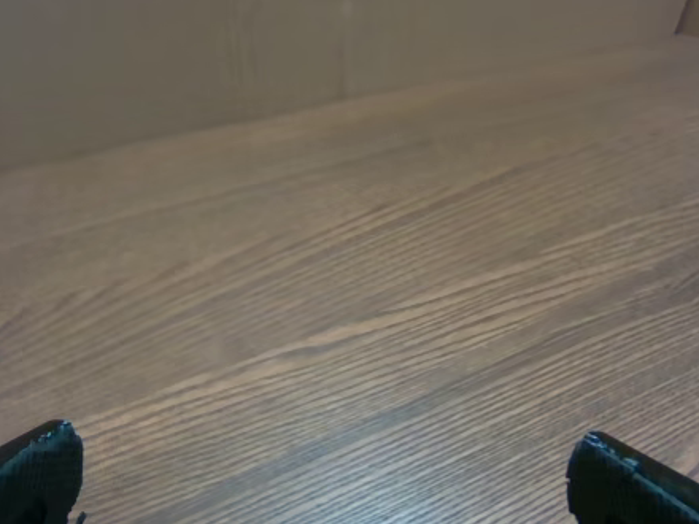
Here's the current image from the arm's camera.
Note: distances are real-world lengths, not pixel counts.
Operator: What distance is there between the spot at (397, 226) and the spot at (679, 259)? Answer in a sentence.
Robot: The direct distance between the spot at (397, 226) and the spot at (679, 259) works out to 21.7cm.
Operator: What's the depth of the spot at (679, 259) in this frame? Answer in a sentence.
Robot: From where the picture was taken, the spot at (679, 259) is about 40.4cm away.
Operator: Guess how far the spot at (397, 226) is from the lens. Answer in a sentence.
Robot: The distance from the camera to the spot at (397, 226) comes out to 43.9cm.
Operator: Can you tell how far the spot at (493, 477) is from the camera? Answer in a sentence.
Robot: Judging by eye, the spot at (493, 477) is 25.8cm from the camera.
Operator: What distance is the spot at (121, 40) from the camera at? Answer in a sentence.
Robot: From the lens, the spot at (121, 40) is about 51.2cm away.
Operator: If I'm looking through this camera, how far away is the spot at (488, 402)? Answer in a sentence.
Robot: The spot at (488, 402) is at a depth of 29.5cm.
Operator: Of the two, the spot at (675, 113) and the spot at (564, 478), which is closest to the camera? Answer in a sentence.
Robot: For the spot at (675, 113) versus the spot at (564, 478), closer to the camera is the spot at (564, 478).
